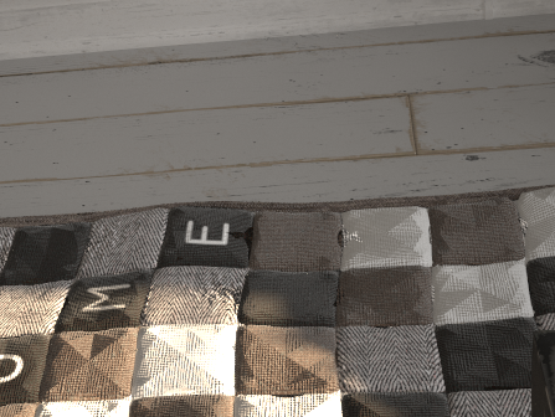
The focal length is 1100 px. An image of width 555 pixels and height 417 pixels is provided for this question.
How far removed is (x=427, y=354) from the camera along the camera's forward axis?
3.79 feet

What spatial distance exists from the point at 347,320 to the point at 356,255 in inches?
4.5

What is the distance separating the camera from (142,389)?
45.2 inches

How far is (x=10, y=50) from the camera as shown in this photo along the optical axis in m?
1.84

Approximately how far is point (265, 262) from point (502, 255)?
27 cm

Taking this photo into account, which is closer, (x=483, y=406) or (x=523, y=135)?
(x=483, y=406)

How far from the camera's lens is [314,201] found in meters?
1.43

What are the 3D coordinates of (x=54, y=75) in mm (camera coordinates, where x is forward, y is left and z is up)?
(1783, 366, 219)

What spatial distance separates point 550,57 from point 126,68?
0.66 metres

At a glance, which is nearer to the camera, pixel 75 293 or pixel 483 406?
pixel 483 406

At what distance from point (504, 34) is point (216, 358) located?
0.82 m

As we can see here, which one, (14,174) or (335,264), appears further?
(14,174)

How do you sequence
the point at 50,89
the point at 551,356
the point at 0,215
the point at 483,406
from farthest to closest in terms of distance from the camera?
1. the point at 50,89
2. the point at 0,215
3. the point at 483,406
4. the point at 551,356

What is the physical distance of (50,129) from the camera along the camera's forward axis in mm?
1643

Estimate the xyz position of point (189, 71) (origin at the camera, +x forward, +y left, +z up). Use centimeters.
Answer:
(174, 14, 22)

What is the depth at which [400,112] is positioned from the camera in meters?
1.58

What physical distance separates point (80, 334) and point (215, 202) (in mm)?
286

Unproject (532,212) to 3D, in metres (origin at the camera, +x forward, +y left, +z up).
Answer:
(1.33, -0.30, -0.01)

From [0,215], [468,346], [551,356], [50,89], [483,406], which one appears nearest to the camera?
[551,356]

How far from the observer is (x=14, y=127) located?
1662 mm

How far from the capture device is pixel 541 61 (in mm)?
1661

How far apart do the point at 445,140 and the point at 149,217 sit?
0.42 metres

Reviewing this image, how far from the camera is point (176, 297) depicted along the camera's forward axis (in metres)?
1.26
